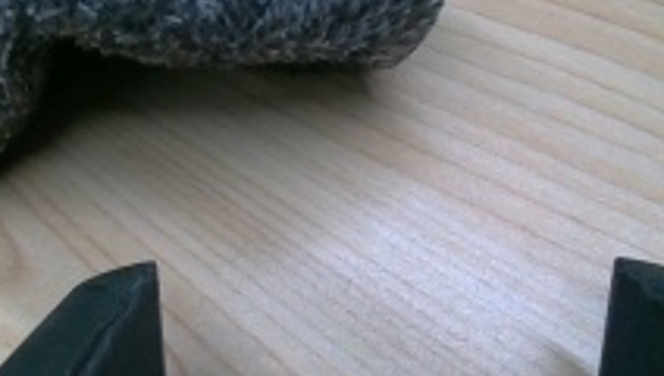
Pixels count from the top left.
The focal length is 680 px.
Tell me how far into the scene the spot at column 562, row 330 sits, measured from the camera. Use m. Approx. 0.112m
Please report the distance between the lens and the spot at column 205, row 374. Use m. Approx. 0.107m
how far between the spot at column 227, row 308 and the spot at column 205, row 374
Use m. Approx. 0.012m
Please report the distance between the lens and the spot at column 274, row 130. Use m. Approx. 0.136m
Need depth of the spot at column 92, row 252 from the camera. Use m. Approx. 0.120m
